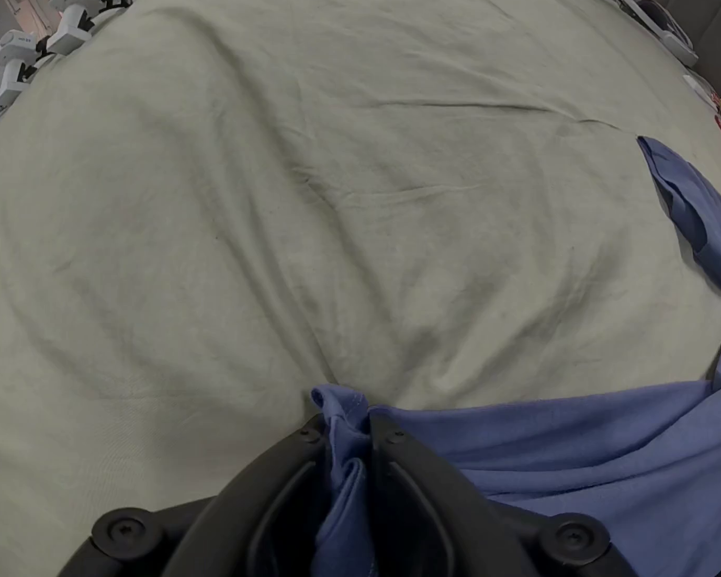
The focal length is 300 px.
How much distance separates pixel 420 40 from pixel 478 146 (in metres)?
0.107

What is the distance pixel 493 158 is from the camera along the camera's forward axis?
11.8 cm

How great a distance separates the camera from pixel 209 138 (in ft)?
0.397

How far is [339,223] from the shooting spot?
0.108 metres

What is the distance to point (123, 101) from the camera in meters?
0.140

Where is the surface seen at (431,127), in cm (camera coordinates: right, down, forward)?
(3.3, -7.4, 12.2)

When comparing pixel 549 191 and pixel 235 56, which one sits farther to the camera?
pixel 235 56

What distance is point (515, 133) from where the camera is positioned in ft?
0.407

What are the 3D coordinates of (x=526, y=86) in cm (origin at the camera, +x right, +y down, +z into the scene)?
(10.5, -12.7, 14.0)

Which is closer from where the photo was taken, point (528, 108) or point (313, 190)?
point (313, 190)

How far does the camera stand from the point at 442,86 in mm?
134

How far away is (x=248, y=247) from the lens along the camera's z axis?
4.11 inches

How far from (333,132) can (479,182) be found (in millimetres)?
67

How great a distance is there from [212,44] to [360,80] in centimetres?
13.8

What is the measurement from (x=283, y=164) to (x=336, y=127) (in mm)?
30

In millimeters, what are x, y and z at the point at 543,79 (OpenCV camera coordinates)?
(126, -143, 145)

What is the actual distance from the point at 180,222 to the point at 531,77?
224 millimetres

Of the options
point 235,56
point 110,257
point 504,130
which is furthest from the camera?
point 235,56

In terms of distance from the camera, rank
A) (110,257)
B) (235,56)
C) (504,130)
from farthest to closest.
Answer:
1. (235,56)
2. (504,130)
3. (110,257)

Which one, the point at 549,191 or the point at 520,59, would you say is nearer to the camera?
the point at 549,191

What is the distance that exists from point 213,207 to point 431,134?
10.0 centimetres

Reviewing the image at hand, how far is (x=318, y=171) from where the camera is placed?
11.3 cm

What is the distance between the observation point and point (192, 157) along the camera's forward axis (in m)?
0.117
